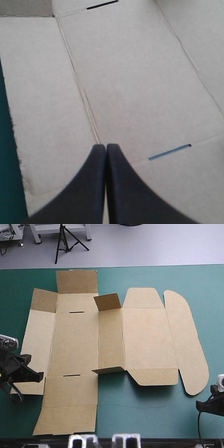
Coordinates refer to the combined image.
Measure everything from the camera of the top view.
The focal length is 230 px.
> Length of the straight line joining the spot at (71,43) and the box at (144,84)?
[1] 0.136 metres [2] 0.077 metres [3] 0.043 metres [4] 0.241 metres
[1] 0.136 metres
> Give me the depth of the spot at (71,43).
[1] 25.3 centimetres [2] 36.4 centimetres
[2] 36.4 centimetres
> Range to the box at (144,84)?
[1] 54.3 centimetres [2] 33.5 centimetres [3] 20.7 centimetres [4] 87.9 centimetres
[2] 33.5 centimetres
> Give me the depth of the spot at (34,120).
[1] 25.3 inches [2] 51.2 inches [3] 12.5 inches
[3] 12.5 inches
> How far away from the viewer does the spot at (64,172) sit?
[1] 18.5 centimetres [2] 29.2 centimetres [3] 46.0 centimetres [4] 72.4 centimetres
[2] 29.2 centimetres
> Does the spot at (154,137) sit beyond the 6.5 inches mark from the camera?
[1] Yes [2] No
[1] Yes
